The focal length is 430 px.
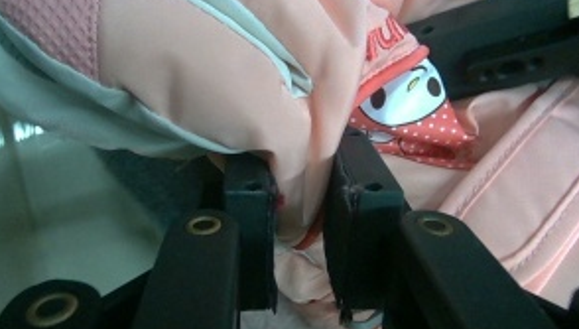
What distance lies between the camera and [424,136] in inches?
4.06

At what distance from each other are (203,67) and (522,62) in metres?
0.080

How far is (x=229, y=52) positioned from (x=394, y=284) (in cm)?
4.8

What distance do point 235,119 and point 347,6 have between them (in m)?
0.030

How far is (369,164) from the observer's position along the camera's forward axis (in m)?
0.081

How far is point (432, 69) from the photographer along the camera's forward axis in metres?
0.104

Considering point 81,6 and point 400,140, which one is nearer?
point 81,6

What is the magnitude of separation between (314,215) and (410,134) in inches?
1.19

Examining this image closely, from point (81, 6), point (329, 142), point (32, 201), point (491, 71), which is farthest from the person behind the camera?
point (32, 201)

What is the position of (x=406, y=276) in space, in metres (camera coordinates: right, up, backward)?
(0.017, -0.017, -0.066)

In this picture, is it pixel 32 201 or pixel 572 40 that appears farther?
pixel 32 201

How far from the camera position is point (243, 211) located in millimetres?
75

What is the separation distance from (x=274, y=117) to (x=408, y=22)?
48 millimetres

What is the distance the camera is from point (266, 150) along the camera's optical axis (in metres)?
0.081

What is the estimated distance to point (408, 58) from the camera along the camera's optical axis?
97 millimetres

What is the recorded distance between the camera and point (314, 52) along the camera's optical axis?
3.07 inches

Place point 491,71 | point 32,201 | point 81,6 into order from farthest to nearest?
point 32,201 → point 491,71 → point 81,6

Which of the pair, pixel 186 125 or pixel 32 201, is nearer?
pixel 186 125

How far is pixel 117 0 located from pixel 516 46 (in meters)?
0.091

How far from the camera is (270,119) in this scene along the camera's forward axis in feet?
0.253

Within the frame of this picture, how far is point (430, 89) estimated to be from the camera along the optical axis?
103 mm

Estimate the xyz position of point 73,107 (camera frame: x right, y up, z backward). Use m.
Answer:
(-0.039, 0.010, -0.074)

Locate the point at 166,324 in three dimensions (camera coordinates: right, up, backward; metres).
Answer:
(-0.014, -0.019, -0.050)
